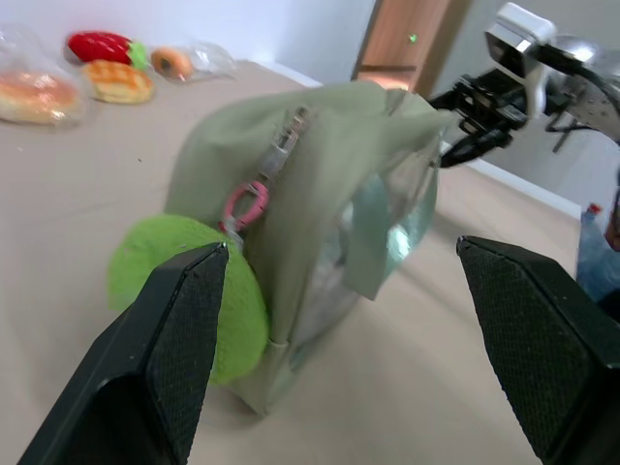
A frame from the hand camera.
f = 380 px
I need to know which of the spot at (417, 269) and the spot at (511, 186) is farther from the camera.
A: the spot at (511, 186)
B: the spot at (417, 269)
A
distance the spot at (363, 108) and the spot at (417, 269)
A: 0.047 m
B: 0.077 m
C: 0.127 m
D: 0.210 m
D
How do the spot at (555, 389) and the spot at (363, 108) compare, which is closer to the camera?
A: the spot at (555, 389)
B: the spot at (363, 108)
A
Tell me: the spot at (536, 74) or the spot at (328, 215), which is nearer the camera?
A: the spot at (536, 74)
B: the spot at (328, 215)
B
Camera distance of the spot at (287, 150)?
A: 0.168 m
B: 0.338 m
A
